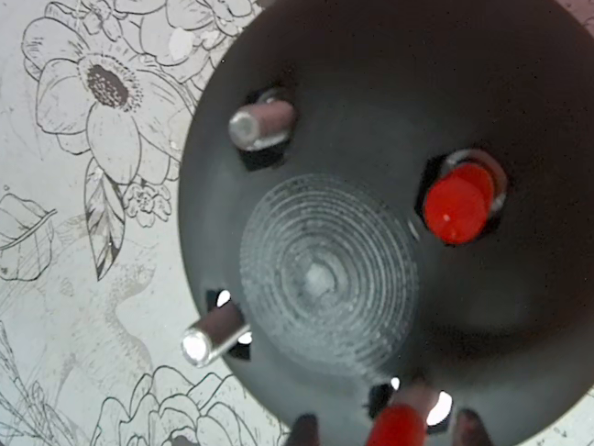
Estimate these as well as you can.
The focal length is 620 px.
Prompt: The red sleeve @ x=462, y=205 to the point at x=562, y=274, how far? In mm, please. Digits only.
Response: 29

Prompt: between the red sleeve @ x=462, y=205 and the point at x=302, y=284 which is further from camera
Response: point at x=302, y=284

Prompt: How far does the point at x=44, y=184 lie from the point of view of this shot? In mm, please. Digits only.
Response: 306

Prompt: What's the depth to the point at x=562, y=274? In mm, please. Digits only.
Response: 110

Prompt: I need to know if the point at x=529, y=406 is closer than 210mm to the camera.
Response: yes

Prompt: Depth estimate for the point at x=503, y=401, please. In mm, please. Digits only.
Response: 118

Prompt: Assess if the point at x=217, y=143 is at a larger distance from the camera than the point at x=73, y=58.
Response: no

